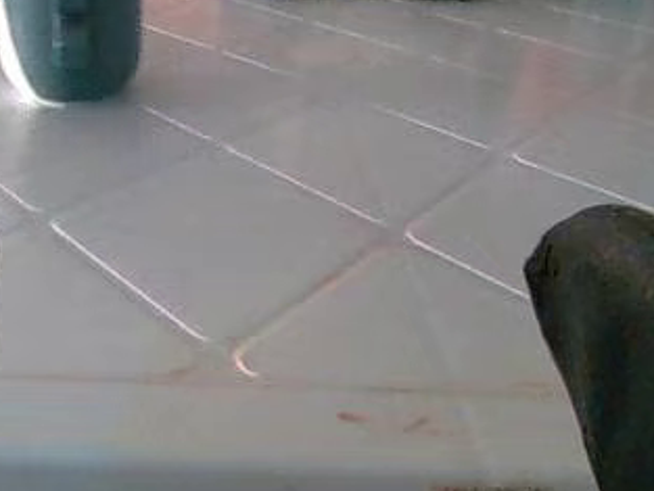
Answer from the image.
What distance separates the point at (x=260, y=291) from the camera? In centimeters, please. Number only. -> 28.3
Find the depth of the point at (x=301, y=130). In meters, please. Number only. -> 0.416
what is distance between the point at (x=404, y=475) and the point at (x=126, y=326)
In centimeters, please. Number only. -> 9.5
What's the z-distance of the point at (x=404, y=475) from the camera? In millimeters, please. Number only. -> 216
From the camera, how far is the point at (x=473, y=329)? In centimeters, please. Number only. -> 27.7
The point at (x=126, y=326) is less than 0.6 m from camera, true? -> yes
